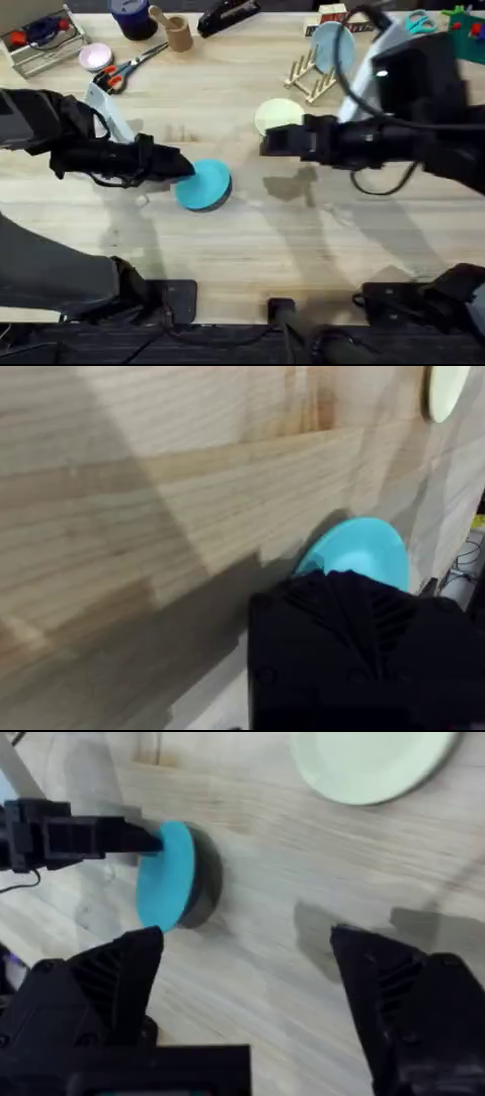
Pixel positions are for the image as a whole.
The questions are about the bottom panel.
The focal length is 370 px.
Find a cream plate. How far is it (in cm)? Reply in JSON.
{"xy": [372, 763], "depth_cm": 25.3}
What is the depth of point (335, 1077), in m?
0.306
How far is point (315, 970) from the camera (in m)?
0.304
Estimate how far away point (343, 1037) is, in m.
0.296
